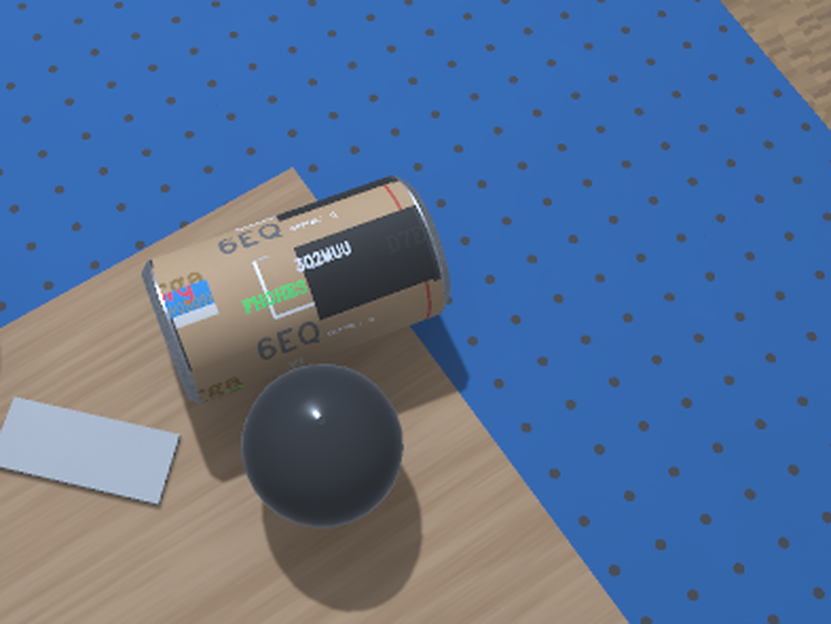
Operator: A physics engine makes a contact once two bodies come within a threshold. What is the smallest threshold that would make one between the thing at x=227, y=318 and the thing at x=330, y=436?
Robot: 0.5 cm.
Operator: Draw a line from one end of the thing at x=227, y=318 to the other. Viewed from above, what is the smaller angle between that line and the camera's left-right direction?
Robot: 24°.
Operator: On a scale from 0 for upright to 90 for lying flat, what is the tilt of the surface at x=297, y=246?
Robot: 85°.
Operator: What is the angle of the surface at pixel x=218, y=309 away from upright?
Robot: 70°.
